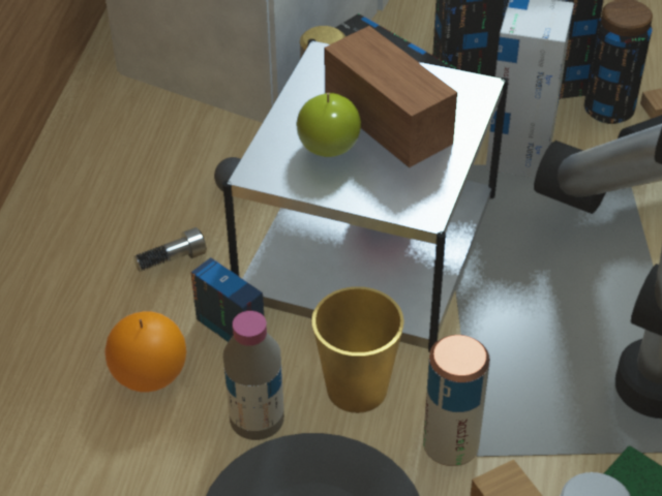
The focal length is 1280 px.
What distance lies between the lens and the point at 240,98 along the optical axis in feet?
5.062

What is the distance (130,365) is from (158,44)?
1.605 ft

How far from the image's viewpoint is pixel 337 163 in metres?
1.249

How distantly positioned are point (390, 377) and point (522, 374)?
0.140 m

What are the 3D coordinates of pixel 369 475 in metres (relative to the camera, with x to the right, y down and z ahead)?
(0.036, 0.210, 1.179)

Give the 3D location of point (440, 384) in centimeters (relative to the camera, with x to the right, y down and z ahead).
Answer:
(9.5, 11.9, 111.9)

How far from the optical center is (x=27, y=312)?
1.340 m

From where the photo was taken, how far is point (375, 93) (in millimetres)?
1231

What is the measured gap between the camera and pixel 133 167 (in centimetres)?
149.7

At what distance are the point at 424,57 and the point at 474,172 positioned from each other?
0.145m

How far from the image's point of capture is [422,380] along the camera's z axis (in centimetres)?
127.3

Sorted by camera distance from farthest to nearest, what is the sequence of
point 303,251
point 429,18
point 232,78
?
point 429,18 → point 232,78 → point 303,251

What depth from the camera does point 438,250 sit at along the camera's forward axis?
3.906 ft

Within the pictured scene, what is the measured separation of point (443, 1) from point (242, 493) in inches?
24.62

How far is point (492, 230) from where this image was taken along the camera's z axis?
141.8 cm

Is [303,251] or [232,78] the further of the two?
[232,78]

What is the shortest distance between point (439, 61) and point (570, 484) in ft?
2.035

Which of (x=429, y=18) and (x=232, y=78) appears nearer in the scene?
(x=232, y=78)

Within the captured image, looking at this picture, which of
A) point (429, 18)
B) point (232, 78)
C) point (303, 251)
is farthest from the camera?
point (429, 18)

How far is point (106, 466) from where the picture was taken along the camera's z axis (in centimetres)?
120.4

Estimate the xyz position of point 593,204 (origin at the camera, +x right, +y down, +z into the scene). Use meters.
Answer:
(0.279, -0.047, 1.369)

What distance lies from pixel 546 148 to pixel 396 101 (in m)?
0.293
